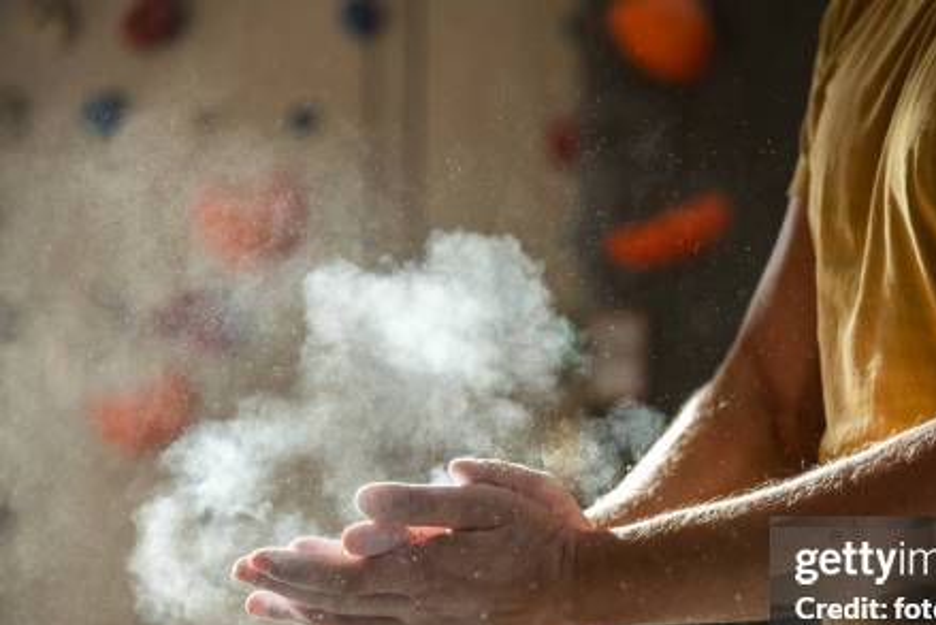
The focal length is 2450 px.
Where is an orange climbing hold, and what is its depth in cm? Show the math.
Position in the image: (670, 233)
Endpoints: (610, 257), (732, 210)
Size in pixels = sqrt((732 - 610)^2 + (257 - 210)^2) = 131 px
Physical size ≈ 17.0 cm
Distance = focal length * physical size / size in pixels = 2450 * 17.0 / 131 = 317.9 cm
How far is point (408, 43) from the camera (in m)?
3.20
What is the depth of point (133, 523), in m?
3.15
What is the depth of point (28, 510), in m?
3.17
